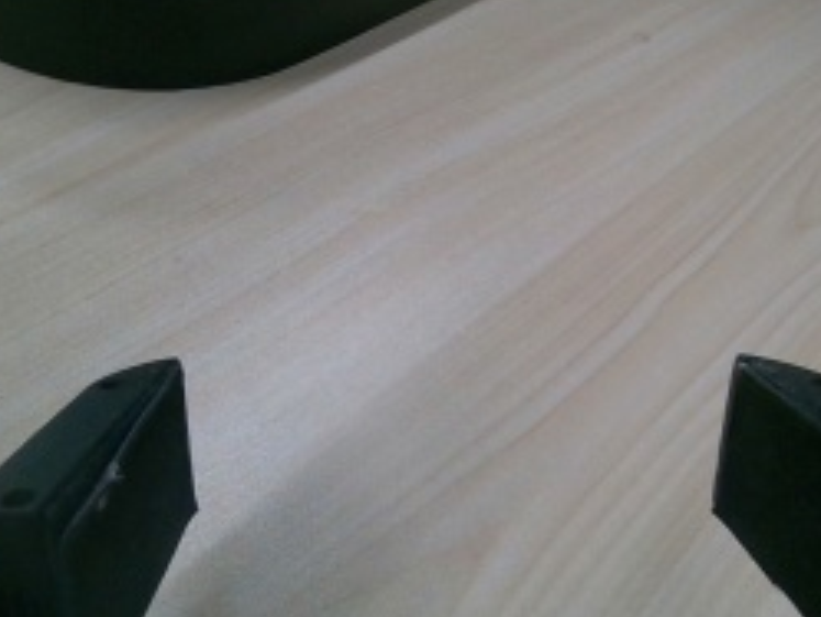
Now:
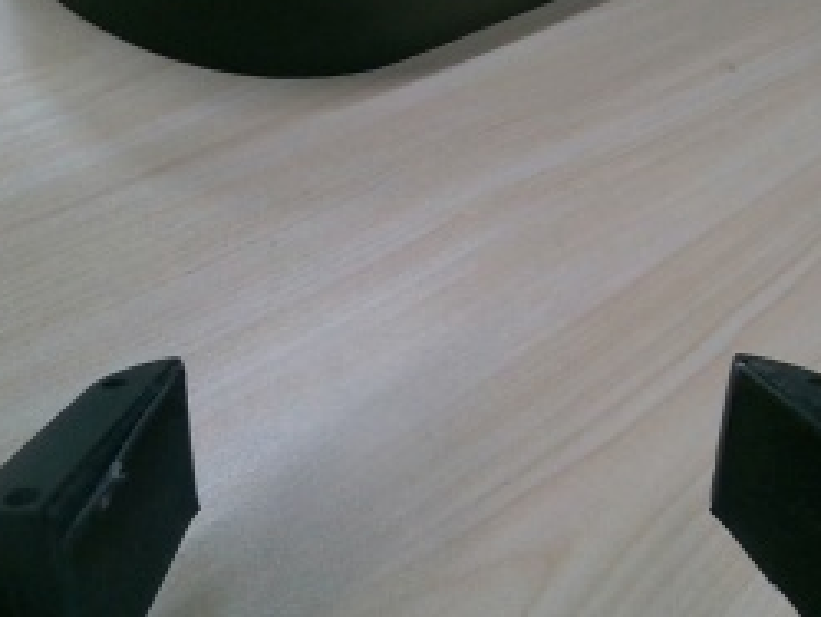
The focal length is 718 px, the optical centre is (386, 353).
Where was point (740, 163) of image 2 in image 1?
[657, 133]
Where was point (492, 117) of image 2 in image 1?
[400, 109]
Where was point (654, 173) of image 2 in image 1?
[569, 151]
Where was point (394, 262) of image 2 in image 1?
[302, 266]
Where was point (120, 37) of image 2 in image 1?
[8, 63]
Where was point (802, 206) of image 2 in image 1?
[722, 171]
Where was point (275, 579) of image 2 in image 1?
[191, 599]
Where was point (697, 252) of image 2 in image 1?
[615, 227]
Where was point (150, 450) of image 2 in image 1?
on the gripper
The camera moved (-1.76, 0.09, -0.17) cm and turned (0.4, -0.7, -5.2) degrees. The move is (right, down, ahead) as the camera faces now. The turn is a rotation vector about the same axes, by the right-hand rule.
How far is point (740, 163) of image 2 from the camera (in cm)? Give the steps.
Same point in image 1: (657, 133)
Lens distortion: small
With the camera's turn undone = (657, 133) rotated by (-0.4, 0.7, 5.2) degrees = (685, 163)
Shift in x = 685 - 740 = -55 px
Pixels from centre = 685 - 386 = 299 px
Depth = (focal length * move right - pixels from centre * move ahead) / shift = (718 * (-1.76) - 299 * (-0.17)) / (-55) = (-1263.68 - (-50.83)) / (-55) = -1212.85 / (-55) = 22.1 cm
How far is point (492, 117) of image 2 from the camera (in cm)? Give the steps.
Same point in image 1: (400, 109)
Lens distortion: small
With the camera's turn undone = (400, 109) rotated by (-0.4, 0.7, 5.2) degrees = (431, 117)
Shift in x = 431 - 492 = -61 px
Pixels from centre = 431 - 386 = 45 px
Depth = (focal length * move right - pixels from centre * move ahead) / shift = (718 * (-1.76) - 45 * (-0.17)) / (-61) = (-1263.68 - (-7.65)) / (-61) = -1256.03 / (-61) = 20.6 cm
